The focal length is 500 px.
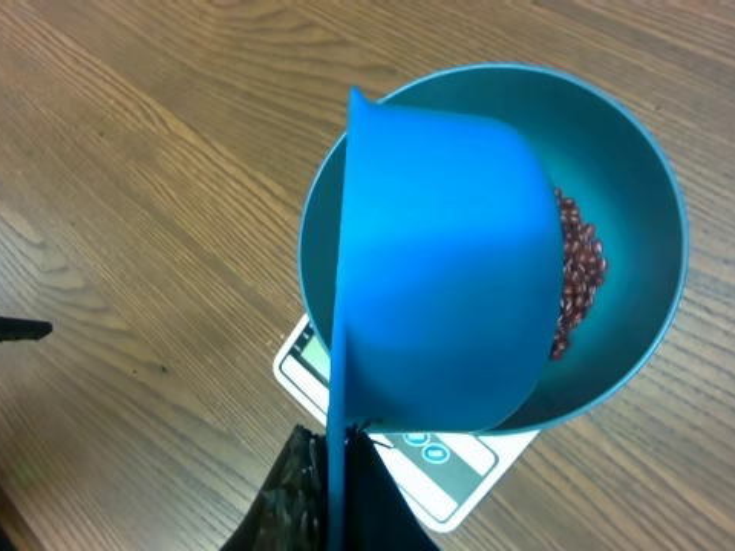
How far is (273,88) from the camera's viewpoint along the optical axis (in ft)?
1.262

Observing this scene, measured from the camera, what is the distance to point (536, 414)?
0.220 metres

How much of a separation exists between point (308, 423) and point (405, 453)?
73 mm

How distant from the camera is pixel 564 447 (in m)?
0.293

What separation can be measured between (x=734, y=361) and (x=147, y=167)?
16.87 inches

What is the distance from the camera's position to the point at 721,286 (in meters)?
0.282

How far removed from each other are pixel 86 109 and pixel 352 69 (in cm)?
25.8

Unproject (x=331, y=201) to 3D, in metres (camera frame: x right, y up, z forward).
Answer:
(-0.019, 0.039, 0.262)

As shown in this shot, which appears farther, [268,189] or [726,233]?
[268,189]

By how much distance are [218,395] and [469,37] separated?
0.311 m

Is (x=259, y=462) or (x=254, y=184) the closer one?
(x=259, y=462)

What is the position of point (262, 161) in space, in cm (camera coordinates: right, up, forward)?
(-8.1, 8.8, 37.8)

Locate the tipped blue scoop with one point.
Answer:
(446, 262)

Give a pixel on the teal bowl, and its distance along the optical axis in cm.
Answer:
(630, 175), 22.8 cm

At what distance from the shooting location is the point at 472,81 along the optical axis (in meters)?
0.243

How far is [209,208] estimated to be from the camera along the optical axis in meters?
0.385

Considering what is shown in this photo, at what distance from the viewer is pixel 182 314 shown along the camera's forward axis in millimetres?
378

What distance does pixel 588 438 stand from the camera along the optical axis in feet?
0.951

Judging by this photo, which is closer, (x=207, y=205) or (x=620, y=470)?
(x=620, y=470)
